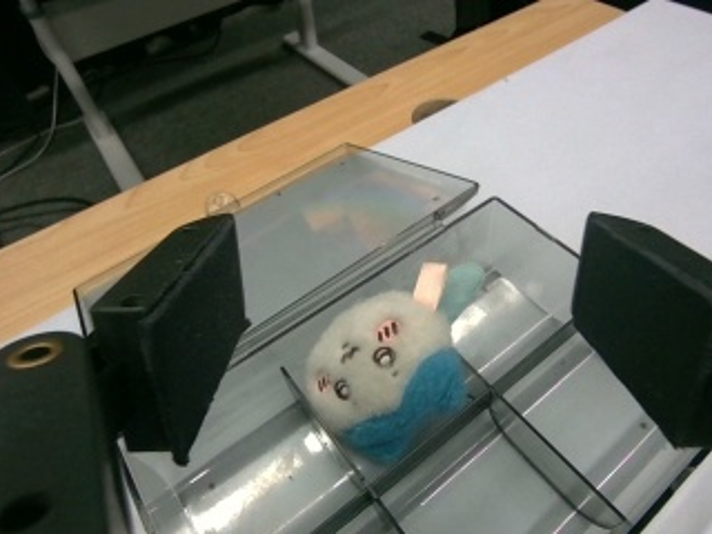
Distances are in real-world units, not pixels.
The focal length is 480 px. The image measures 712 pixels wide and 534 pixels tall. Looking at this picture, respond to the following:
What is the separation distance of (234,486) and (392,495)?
63mm

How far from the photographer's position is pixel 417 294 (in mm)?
189

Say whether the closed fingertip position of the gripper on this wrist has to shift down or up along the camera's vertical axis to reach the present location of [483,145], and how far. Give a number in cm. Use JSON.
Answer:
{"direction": "up", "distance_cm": 7.6}

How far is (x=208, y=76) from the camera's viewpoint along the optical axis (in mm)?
1843

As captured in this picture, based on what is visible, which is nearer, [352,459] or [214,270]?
[214,270]

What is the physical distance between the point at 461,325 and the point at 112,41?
1667 mm

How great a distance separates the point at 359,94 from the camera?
41.0 centimetres

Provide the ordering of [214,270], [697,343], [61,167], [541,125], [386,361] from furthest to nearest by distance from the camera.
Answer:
[61,167] > [541,125] > [386,361] > [214,270] > [697,343]

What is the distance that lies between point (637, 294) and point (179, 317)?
83mm

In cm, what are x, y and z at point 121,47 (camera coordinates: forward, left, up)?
(189.3, 90.5, 84.7)

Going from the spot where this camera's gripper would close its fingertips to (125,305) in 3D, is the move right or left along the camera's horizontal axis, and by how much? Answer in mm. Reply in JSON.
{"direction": "left", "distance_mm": 44}

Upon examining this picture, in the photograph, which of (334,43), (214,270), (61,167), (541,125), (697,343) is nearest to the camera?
(697,343)

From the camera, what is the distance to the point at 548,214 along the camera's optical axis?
274 millimetres

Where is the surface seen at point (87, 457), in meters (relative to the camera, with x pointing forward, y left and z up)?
(0.053, 0.029, -0.021)

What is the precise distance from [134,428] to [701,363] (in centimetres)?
9.1

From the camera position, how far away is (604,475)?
18.2cm

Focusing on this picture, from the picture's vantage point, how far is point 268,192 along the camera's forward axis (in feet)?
1.002

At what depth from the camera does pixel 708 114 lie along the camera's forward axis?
0.318 meters

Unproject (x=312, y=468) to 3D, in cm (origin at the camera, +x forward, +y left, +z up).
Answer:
(19.4, 1.7, -8.1)

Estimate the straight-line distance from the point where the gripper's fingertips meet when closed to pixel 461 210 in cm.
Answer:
12.1

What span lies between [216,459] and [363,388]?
0.241 ft

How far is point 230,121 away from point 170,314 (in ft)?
5.498

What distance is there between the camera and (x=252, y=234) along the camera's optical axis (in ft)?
0.934

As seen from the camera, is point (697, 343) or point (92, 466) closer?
point (92, 466)

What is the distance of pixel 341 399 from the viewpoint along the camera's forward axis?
18.2 cm

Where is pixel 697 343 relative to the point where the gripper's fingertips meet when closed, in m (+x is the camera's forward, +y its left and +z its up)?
(-0.033, -0.045, -0.017)

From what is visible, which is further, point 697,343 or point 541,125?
point 541,125
